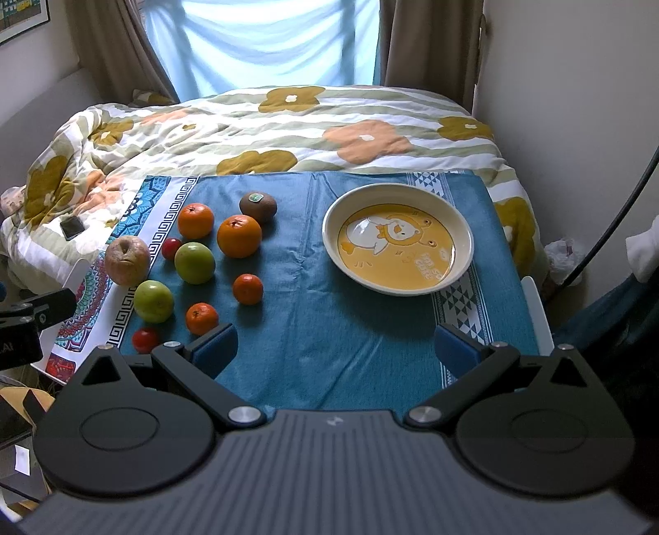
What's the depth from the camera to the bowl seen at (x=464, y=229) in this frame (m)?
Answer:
0.397
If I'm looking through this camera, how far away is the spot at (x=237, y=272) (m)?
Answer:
0.395
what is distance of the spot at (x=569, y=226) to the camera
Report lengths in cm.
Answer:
77.5
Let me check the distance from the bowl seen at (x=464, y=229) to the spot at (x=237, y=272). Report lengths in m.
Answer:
0.314
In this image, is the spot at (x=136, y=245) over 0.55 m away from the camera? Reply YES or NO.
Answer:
NO.
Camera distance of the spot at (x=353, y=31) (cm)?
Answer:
133.6
